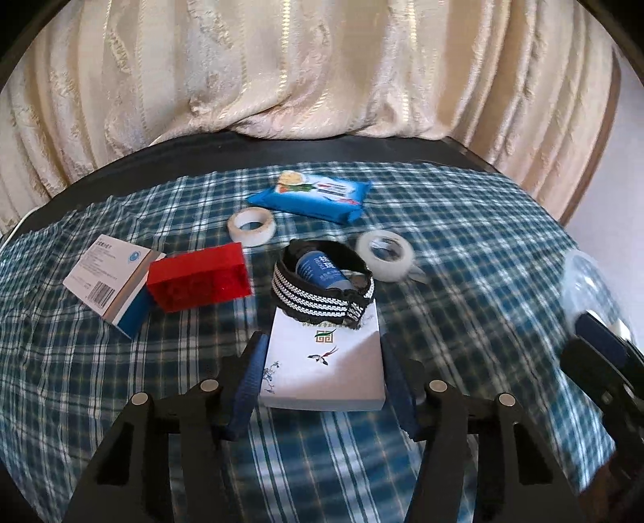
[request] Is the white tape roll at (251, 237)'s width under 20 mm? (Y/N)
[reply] N
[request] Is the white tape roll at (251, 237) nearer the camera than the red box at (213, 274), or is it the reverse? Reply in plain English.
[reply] In the comparison between the white tape roll at (251, 237) and the red box at (213, 274), the closer to the camera is the red box.
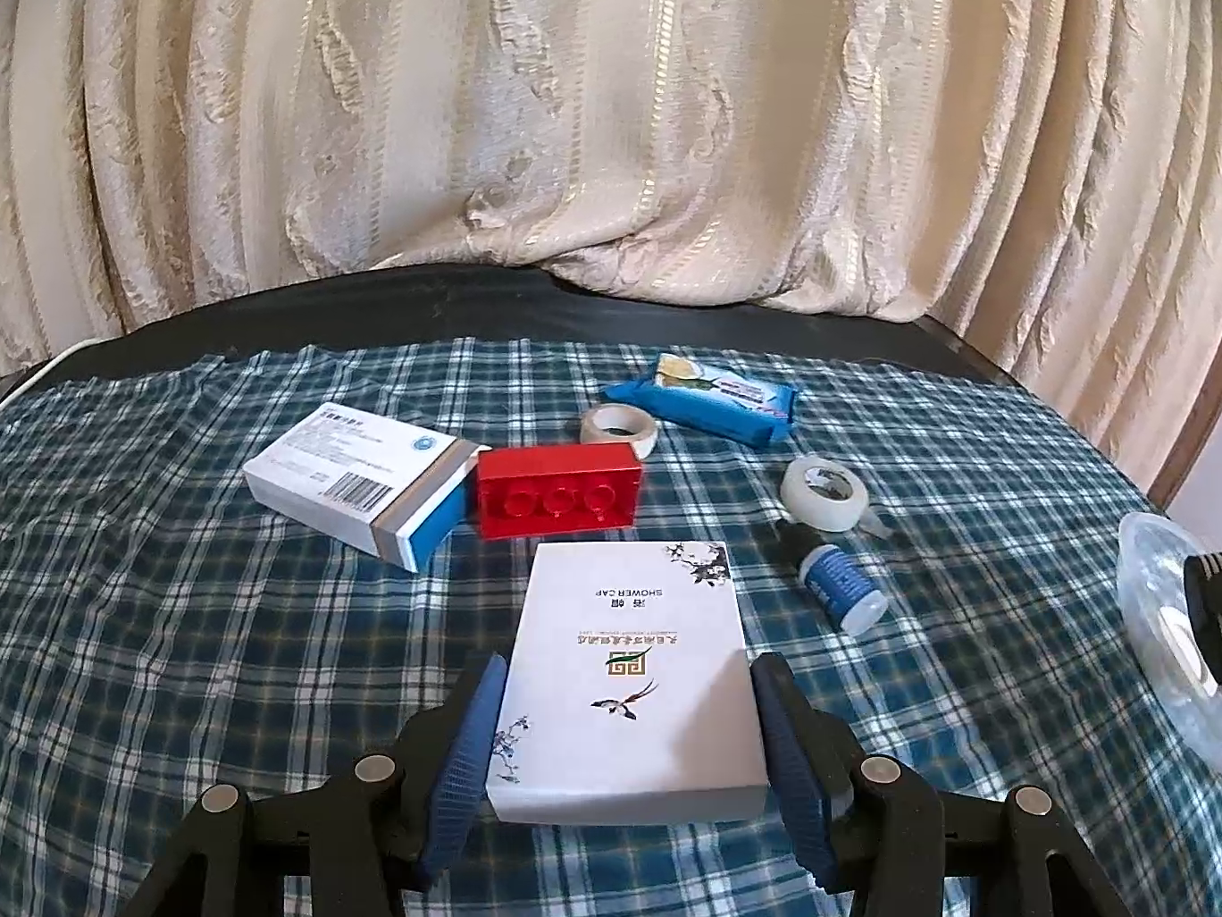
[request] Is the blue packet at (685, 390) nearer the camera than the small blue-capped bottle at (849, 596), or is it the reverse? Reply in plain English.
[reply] In the comparison between the blue packet at (685, 390) and the small blue-capped bottle at (849, 596), the closer to the camera is the small blue-capped bottle.
